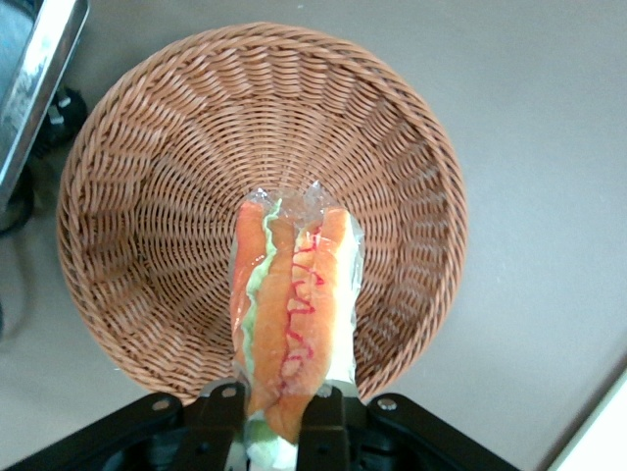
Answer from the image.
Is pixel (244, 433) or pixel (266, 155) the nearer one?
pixel (244, 433)

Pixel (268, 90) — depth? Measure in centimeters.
28.9 centimeters

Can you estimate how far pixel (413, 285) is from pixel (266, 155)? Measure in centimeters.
15.7 centimeters

